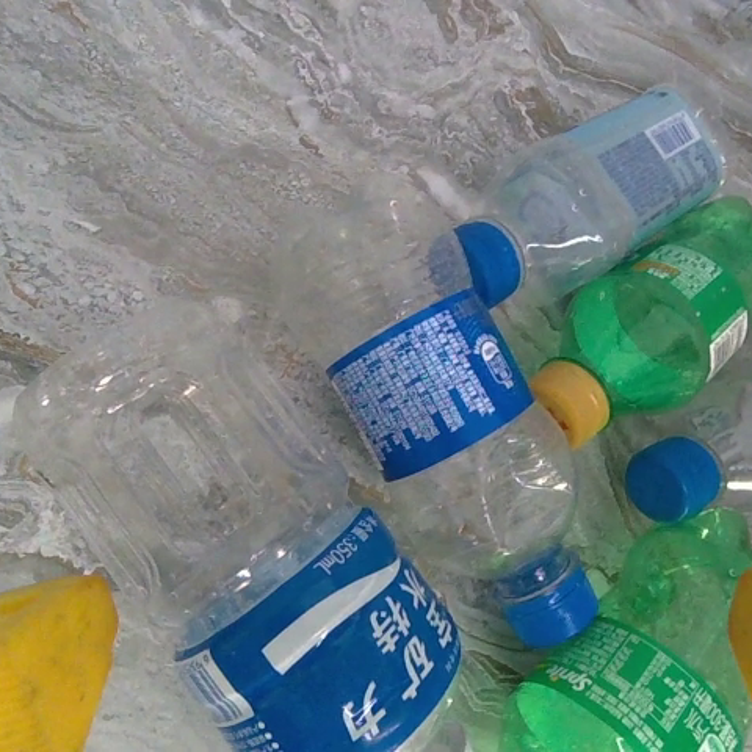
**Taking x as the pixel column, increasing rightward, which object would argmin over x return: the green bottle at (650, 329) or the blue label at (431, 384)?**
The blue label.

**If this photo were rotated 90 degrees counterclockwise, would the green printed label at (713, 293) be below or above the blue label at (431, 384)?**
Above.

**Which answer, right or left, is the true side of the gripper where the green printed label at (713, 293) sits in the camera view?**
Right.

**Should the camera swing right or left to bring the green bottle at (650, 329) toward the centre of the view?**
Right.

